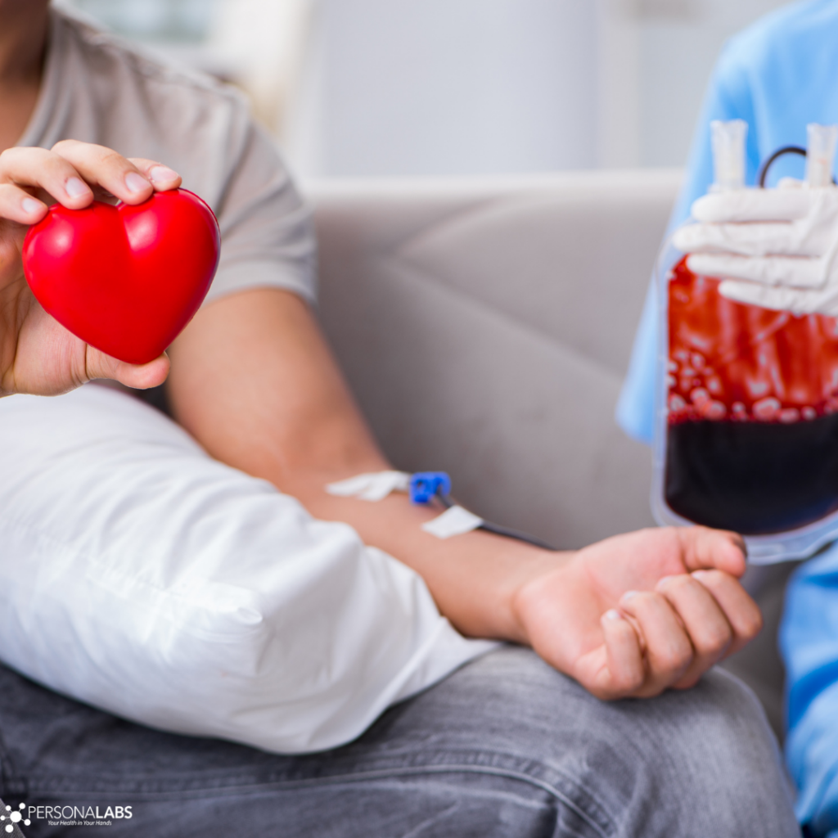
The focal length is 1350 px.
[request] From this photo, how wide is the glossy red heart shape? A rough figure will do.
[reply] My estimate is 0.08m.
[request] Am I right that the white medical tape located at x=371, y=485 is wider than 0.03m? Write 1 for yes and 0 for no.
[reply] 0
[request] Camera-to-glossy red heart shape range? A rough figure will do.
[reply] Its depth is about 0.57m.
